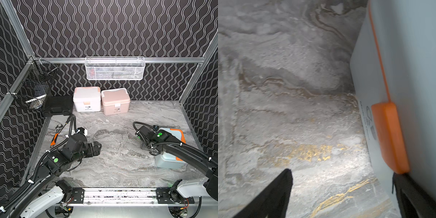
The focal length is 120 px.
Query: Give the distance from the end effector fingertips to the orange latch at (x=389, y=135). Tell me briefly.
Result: Around 46 millimetres to the orange latch at (x=389, y=135).
